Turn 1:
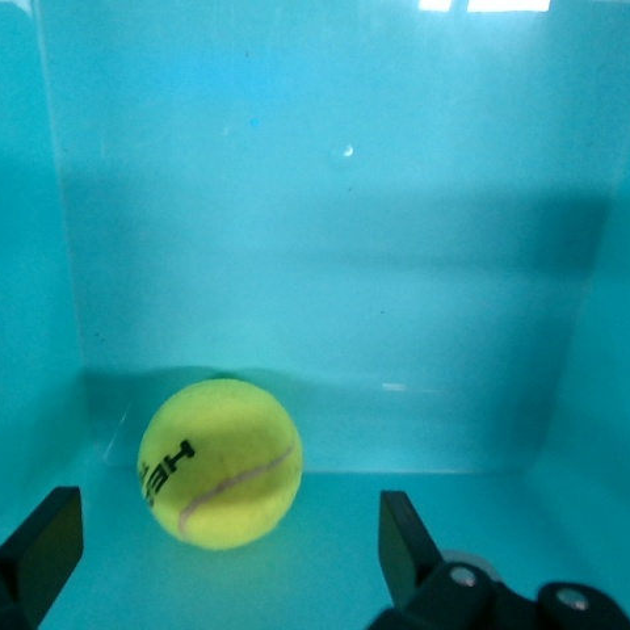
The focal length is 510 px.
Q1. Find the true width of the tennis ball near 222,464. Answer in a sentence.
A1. Edge to edge, the tennis ball near 222,464 spans 6.4 cm.

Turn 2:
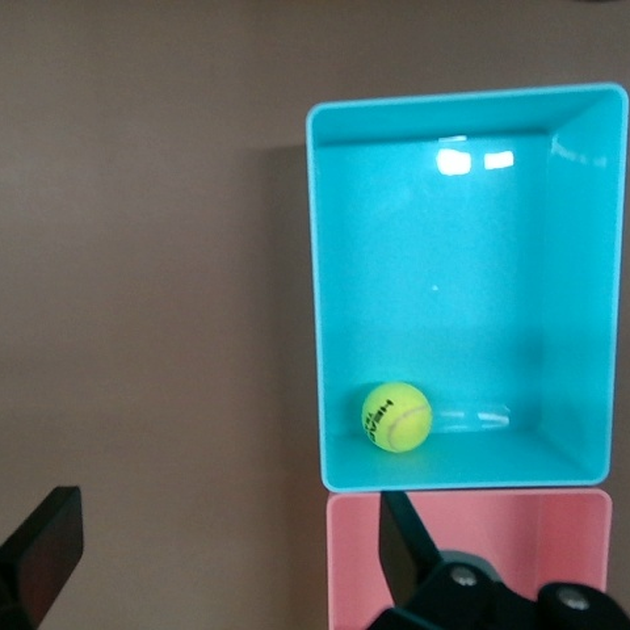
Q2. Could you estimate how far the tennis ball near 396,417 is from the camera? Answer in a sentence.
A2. The distance between the camera and the tennis ball near 396,417 comes out to 47.2 cm.

